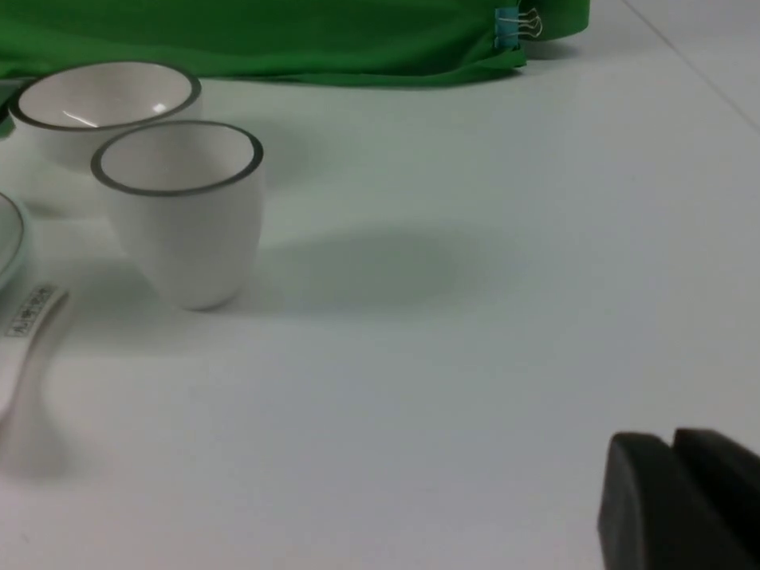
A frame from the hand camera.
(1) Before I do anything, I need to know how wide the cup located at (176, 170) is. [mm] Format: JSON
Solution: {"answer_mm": 69}
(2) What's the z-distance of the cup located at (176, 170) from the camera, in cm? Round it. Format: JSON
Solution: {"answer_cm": 38}
